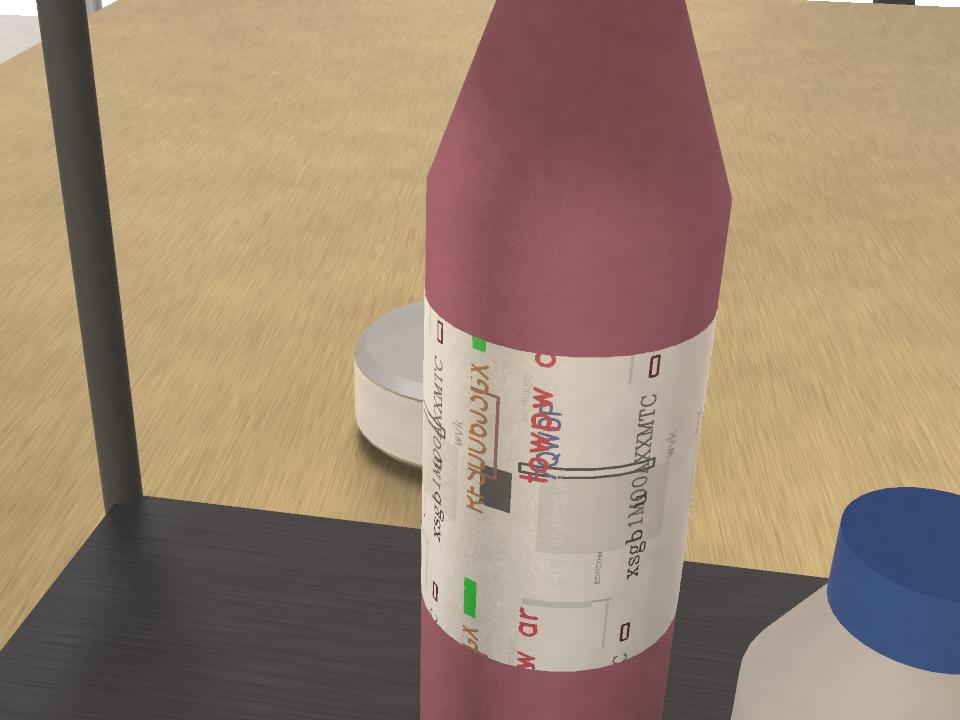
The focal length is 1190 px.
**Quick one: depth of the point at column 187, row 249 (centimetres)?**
It's 60.1 cm away.

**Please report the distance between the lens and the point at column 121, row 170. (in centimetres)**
That's 70.7 cm.

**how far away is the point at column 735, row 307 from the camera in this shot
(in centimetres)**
Around 55.9 cm.

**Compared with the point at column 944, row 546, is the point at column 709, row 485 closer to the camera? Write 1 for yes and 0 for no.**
0

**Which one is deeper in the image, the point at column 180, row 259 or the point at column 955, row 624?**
The farther one is the point at column 180, row 259.

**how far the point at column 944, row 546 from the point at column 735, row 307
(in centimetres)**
Straight line: 38.7 cm.

